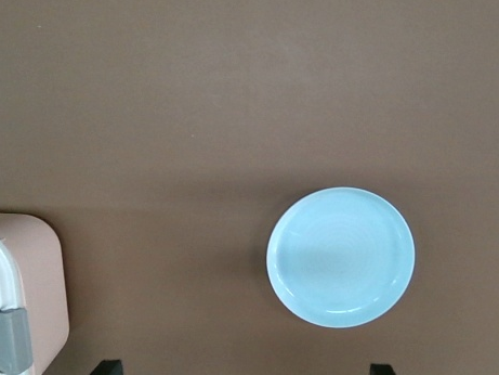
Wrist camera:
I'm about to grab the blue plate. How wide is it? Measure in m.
0.186 m.
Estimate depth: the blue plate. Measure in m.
0.541 m.
